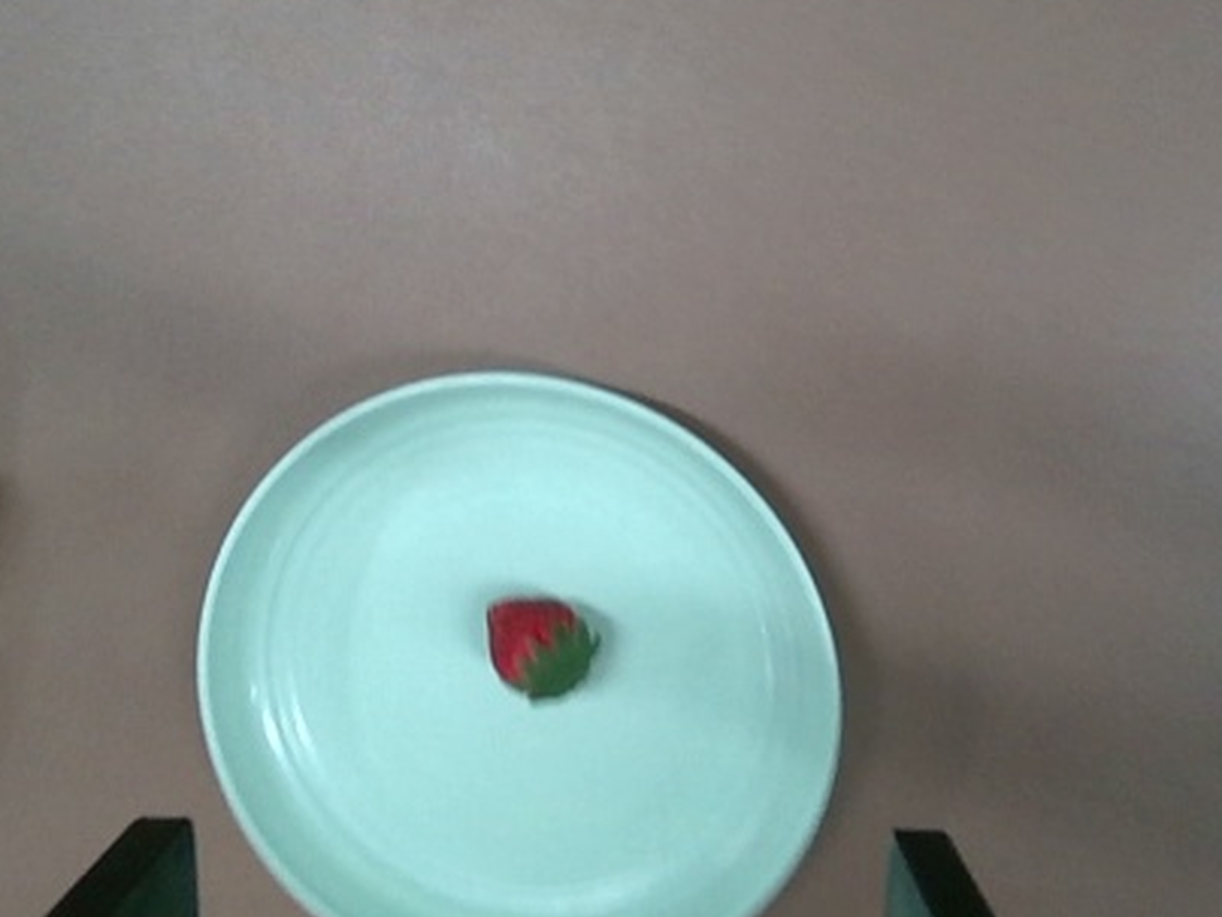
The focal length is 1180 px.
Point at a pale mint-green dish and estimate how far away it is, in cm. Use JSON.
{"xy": [503, 845], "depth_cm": 38.4}
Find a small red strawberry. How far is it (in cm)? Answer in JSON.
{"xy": [542, 649], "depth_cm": 34.2}
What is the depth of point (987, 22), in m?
0.330
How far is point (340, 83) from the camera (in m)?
0.357
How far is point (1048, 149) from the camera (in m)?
0.334
